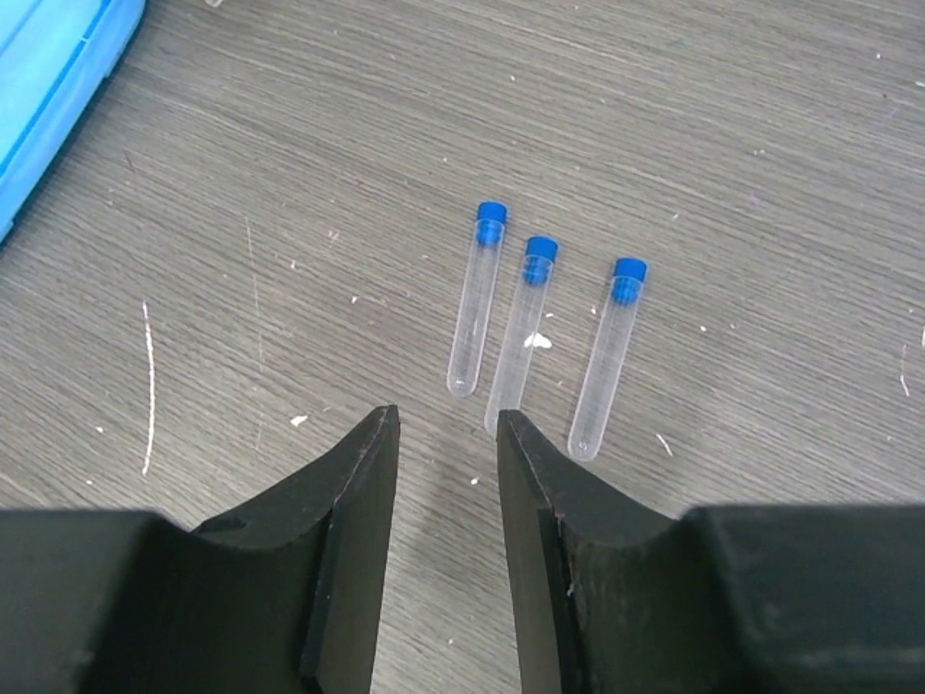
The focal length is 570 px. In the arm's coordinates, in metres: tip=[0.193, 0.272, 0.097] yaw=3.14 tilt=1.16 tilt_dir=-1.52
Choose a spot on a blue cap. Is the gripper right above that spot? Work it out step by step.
Blue cap: pixel (630, 268)
Going straight down, the gripper lands at: (476, 455)
Offset right in the picture ≈ 0.066 m
Offset up in the picture ≈ 0.073 m
Picture right, in the arm's axes = (cos(yaw), sin(yaw)) = (cos(3.14), sin(3.14)) = (-1.000, 0.002)
Picture up, in the arm's axes = (-sin(yaw), cos(yaw)) = (-0.002, -1.000)
Move = offset right × picture right + offset up × picture up = 0.066 × (-1.000, 0.002) + 0.073 × (-0.002, -1.000) = (-0.066, -0.073) m
Target = tip + move = (0.193, 0.272) + (-0.066, -0.073) = (0.127, 0.199) m
Distance to move = √((-0.066)² + (-0.073)²) = 0.098 m
Lined up (within 0.02 m)? 0.098 ≥ 0.02, so no
